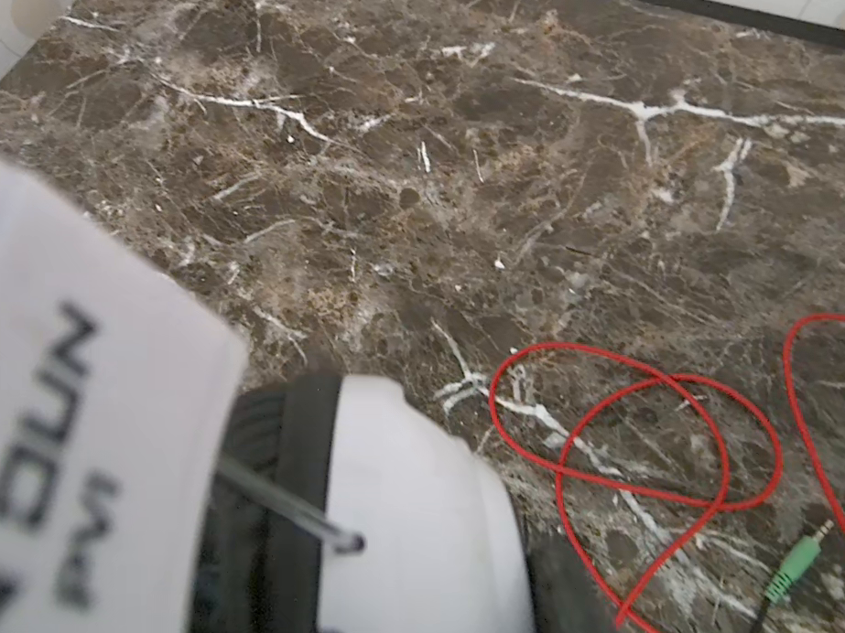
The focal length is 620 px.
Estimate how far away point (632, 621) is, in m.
0.31
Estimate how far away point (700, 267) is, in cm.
37.9
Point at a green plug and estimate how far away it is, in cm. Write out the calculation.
Position in the image: (798, 562)
Opposite edges: (768, 600), (830, 518)
Span in pixels = sqrt((830 - 768)^2 + (600 - 518)^2) = 103 px
Real span ≈ 4.8 cm
Distance from the camera = focal length * real span / span in pixels = 620 * 4.8 / 103 = 28.9 cm
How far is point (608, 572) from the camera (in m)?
0.32
